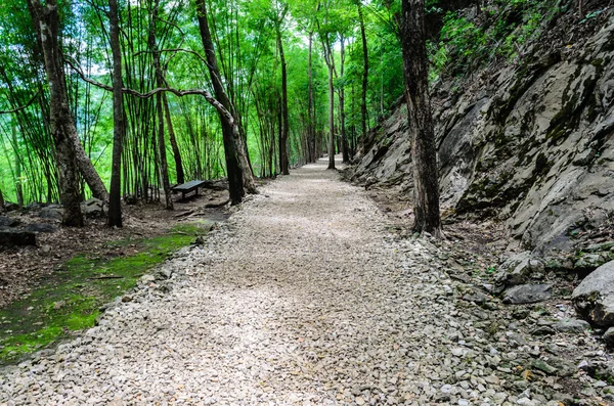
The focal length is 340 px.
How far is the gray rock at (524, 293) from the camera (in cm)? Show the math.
Endpoints: (502, 295), (552, 291)
Real size ≈ 40.8 cm
Size in the image = √((552 − 502)² + (295 − 291)²) = 50 px
Depth = focal length × real size ÷ size in the image = 340 × 40.8 ÷ 50 = 277.4 cm
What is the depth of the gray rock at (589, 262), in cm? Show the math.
Endpoints: (575, 261), (608, 260)
Real size ≈ 25.1 cm
Size in the image = √((608 − 575)² + (261 − 260)²) = 33 px
Depth = focal length × real size ÷ size in the image = 340 × 25.1 ÷ 33 = 258.6 cm
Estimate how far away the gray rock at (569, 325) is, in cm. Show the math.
Endpoints: (553, 324), (589, 326)
Real size ≈ 24.0 cm
Size in the image = √((589 − 553)² + (326 − 324)²) = 36 px
Depth = focal length × real size ÷ size in the image = 340 × 24.0 ÷ 36 = 226.7 cm
